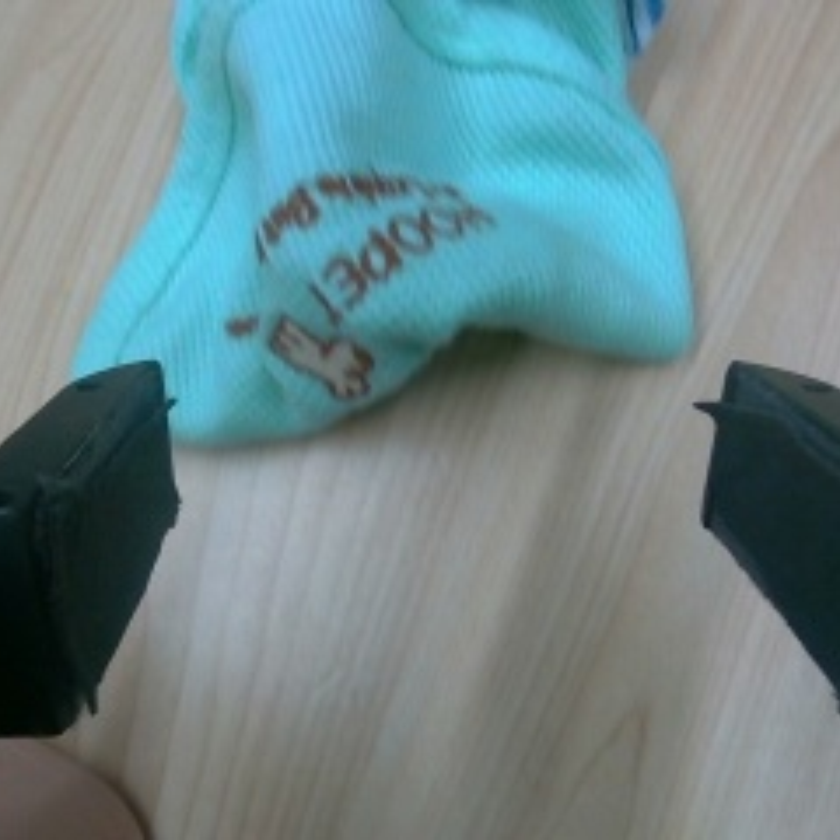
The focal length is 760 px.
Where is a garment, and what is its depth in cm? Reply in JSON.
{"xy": [397, 225], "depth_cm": 14.1}
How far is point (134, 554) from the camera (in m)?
0.092
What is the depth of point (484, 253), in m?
0.141
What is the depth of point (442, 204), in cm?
15.0
